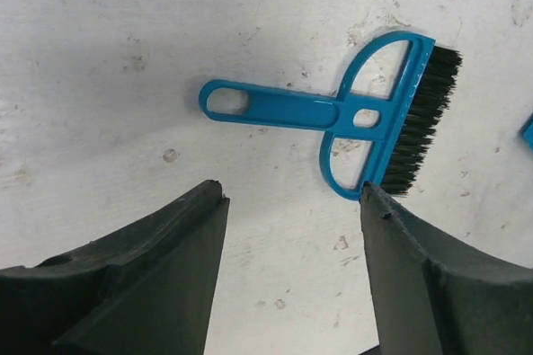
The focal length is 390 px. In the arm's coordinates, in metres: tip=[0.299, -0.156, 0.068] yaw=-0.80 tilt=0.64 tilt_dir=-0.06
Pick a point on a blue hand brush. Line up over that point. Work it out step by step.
Blue hand brush: pixel (283, 108)
Going straight down, the gripper lands at: (238, 130)
Gap right in the image ≈ 0.025 m
Gap up in the image ≈ 0.008 m
Image right, in the arm's axes = (cos(yaw), sin(yaw)) = (cos(-0.80), sin(-0.80)) = (0.697, -0.717)
Image up, in the arm's axes = (-sin(yaw), cos(yaw)) = (0.717, 0.697)
Move = gap right × image right + gap up × image up = 0.025 × (0.697, -0.717) + 0.008 × (0.717, 0.697) = (0.023, -0.012) m
Goal = tip + move = (0.299, -0.156) + (0.023, -0.012) = (0.322, -0.168) m
Distance to move = √(0.023² + (-0.012)²) = 0.026 m
Lined up before the move (within 0.02 m)? 0.026 ≥ 0.02, so no
